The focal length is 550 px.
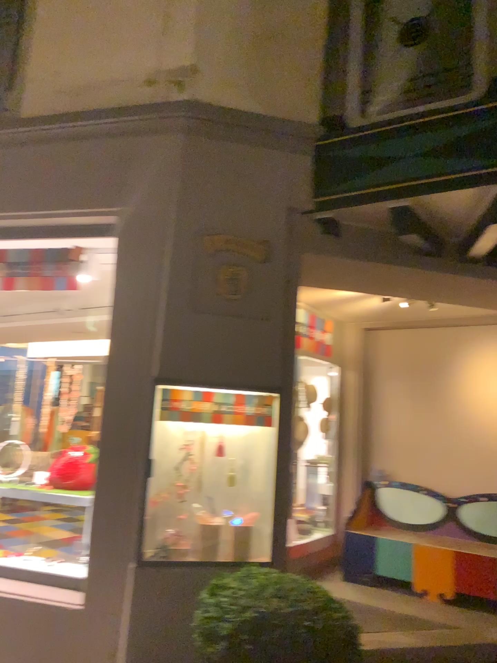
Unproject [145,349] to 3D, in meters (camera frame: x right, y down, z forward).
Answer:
(-0.59, 0.14, 3.16)

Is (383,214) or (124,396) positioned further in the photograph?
(383,214)

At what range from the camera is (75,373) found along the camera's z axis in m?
4.06

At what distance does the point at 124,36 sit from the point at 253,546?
323cm

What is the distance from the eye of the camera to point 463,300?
14.2 feet

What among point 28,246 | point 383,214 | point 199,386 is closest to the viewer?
point 199,386

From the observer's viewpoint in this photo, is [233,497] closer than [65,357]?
Yes

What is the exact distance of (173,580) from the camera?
9.36ft

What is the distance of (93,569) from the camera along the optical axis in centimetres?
304

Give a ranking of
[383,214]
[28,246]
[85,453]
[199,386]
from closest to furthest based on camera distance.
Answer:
[199,386] < [383,214] < [28,246] < [85,453]

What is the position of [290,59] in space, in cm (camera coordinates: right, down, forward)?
(28, -172, 357)

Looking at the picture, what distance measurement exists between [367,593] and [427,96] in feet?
12.7

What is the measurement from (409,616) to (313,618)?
7.25 feet

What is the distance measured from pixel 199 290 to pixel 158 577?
1.56 meters

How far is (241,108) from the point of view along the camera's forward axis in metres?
3.42

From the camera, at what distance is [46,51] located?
371 cm

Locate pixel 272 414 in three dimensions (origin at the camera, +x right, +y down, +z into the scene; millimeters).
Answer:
(139, 513, 3143)

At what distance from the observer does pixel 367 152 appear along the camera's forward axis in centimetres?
328

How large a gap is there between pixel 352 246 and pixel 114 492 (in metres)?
2.10

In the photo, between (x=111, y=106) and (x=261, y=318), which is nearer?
(x=261, y=318)

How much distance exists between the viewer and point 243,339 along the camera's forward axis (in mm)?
3197

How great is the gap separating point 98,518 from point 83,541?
1.47ft

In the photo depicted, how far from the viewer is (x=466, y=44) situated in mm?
3113
